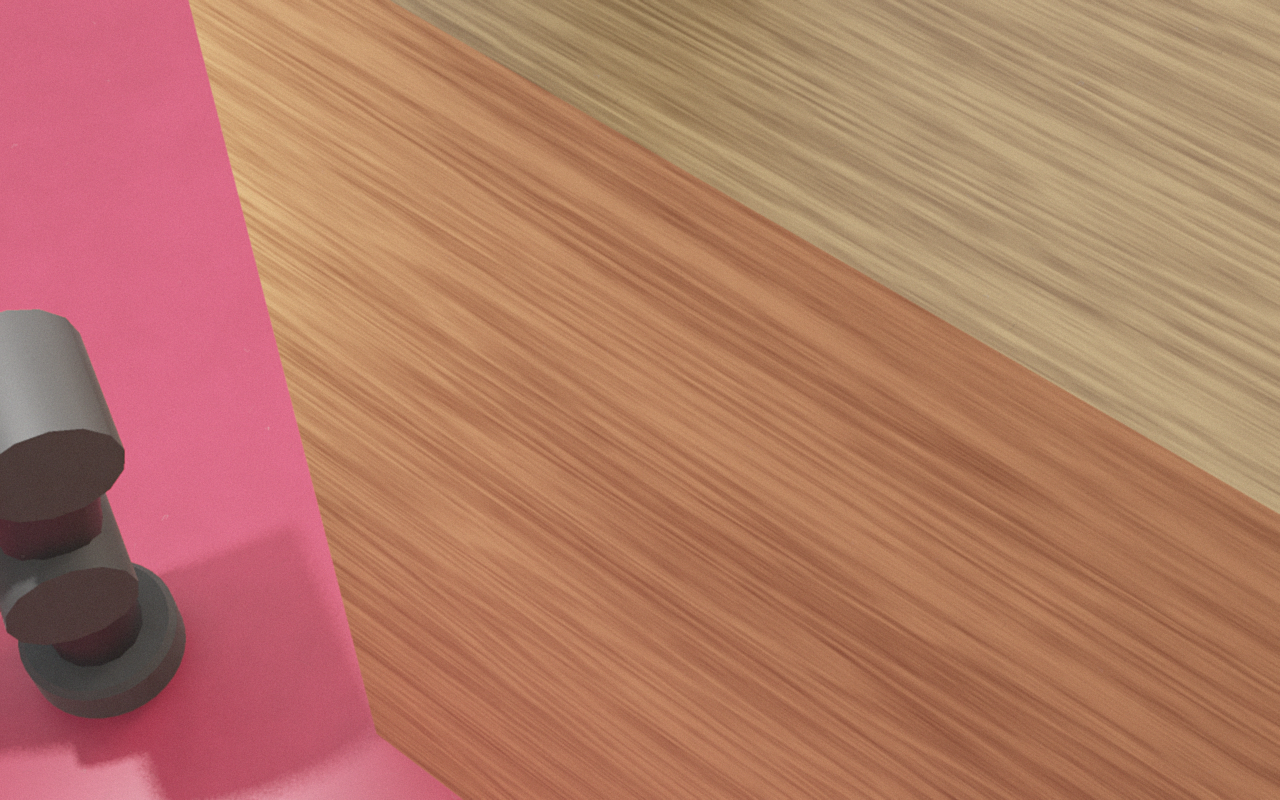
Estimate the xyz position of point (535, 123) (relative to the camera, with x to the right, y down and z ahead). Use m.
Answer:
(-0.026, -0.069, 0.395)

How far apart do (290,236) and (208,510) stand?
52.4 centimetres

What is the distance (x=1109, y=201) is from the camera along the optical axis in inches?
14.59

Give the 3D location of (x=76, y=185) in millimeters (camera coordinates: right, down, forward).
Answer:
(-412, -157, 1158)

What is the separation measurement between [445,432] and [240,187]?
0.110 m

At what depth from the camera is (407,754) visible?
3.032 feet

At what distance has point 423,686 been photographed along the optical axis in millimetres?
805

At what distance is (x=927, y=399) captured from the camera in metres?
0.373

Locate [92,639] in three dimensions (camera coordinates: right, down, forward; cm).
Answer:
(-30.7, 13.4, 88.9)

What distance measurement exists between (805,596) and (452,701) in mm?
355

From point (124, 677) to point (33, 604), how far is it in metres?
0.113

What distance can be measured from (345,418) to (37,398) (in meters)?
0.194

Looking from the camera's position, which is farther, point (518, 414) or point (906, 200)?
point (518, 414)

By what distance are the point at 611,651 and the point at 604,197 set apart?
258 mm

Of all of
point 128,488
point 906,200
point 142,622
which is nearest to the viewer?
point 906,200

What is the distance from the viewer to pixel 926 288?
1.161 ft

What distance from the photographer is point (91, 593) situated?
83.1 cm

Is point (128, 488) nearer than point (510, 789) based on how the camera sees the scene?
No

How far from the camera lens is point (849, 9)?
1.321 feet

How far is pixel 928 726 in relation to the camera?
48.8cm

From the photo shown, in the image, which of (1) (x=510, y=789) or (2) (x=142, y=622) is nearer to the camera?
(1) (x=510, y=789)

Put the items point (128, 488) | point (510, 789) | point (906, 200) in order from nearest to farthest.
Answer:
1. point (906, 200)
2. point (510, 789)
3. point (128, 488)

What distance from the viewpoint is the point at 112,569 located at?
32.41 inches
